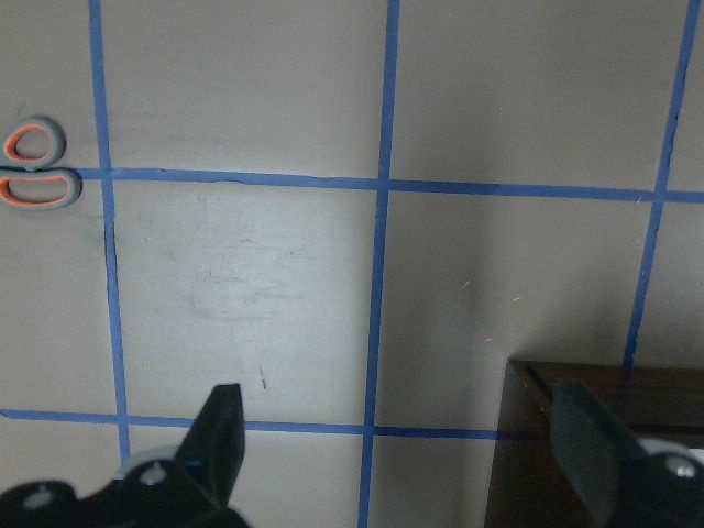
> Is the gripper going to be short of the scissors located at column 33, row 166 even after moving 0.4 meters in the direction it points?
no
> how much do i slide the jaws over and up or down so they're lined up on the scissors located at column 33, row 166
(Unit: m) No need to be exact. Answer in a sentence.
The planar move that aligns the end effector with the scissors located at column 33, row 166 is 0.29 meters to the left and 0.06 meters up.
